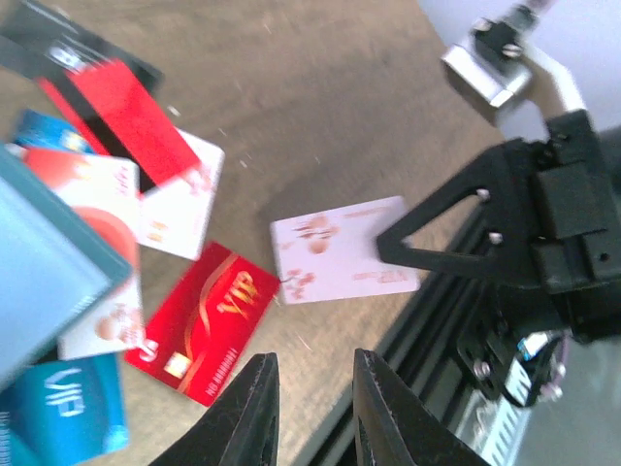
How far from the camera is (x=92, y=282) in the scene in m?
0.187

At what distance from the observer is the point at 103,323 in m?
0.194

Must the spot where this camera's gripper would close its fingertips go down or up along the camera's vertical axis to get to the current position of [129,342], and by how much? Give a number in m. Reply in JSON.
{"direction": "down", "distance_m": 0.021}

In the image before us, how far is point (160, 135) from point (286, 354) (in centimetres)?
16.5

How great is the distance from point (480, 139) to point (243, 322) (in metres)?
0.421

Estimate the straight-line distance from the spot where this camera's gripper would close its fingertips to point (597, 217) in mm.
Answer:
118

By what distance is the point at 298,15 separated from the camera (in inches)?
14.55

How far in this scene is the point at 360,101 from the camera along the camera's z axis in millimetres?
381

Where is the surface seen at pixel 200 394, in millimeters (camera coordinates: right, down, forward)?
(-64, 88, 211)

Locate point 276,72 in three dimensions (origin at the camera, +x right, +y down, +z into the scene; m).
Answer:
(-0.033, -0.141, 0.327)

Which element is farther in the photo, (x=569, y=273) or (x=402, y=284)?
(x=402, y=284)

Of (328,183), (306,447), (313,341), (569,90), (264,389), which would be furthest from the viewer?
(328,183)

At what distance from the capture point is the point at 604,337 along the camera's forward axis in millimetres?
290

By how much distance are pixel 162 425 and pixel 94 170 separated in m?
0.145

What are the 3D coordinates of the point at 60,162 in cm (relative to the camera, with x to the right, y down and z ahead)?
(-13.8, -4.0, 20.5)

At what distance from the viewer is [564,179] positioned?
142mm

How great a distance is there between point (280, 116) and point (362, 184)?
0.093 m

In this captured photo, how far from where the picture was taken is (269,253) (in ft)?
0.872

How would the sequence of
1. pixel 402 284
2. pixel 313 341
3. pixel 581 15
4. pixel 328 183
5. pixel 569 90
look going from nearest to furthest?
pixel 569 90 < pixel 402 284 < pixel 313 341 < pixel 328 183 < pixel 581 15

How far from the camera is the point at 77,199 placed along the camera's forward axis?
203mm

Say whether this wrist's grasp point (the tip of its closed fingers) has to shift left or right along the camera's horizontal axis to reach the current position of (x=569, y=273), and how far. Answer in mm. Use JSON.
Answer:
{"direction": "right", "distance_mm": 98}

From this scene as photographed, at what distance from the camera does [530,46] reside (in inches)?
6.80

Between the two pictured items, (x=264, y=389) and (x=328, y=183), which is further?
(x=328, y=183)

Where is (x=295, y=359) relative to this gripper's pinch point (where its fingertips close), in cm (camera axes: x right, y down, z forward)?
(-1.3, 4.7, 15.7)

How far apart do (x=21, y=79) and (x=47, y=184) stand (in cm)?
6.9

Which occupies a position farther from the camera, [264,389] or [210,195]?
[210,195]

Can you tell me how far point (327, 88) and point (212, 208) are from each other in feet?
0.592
